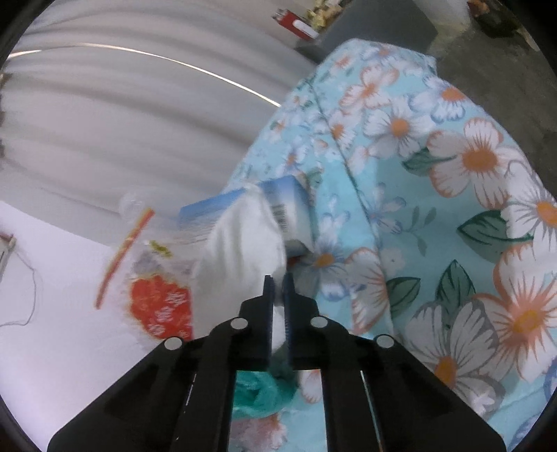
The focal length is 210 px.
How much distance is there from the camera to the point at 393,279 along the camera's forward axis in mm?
110

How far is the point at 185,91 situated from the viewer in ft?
2.577

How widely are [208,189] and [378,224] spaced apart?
4.184 feet

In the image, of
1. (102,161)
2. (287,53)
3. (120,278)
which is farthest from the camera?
(102,161)

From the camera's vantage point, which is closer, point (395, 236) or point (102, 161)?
point (395, 236)

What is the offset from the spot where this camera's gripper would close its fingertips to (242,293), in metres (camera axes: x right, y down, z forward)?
(-0.025, 0.010, 0.020)

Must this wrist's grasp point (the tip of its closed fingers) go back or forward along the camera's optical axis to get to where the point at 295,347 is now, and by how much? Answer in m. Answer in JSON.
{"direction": "back", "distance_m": 0.057}

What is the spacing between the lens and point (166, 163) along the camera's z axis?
1.089 m

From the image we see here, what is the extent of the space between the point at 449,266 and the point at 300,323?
0.269ft

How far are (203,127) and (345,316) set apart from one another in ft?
3.647

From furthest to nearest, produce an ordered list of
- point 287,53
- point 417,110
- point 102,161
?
1. point 102,161
2. point 287,53
3. point 417,110

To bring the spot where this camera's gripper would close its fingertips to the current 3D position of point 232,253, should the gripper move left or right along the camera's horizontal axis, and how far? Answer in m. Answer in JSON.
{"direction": "left", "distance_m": 0.033}

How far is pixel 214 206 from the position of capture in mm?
201

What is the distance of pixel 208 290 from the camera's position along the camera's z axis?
0.504ft

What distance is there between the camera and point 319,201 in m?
0.183

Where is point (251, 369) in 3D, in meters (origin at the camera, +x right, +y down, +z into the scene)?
(-0.009, 0.052, 0.067)

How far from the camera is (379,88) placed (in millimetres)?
155

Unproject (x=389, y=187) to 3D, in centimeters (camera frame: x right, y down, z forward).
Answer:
(7.8, -2.9, 13.0)

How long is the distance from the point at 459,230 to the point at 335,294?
90 millimetres

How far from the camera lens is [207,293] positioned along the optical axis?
0.153 metres

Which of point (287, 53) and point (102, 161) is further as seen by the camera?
point (102, 161)

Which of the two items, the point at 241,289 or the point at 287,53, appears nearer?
the point at 241,289

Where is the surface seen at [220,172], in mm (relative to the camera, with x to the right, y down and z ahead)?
(-325, -338, 1207)

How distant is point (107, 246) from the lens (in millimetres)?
1050

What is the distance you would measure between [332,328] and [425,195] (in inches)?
3.72

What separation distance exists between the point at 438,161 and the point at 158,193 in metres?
1.430

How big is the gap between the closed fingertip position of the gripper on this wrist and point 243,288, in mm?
32
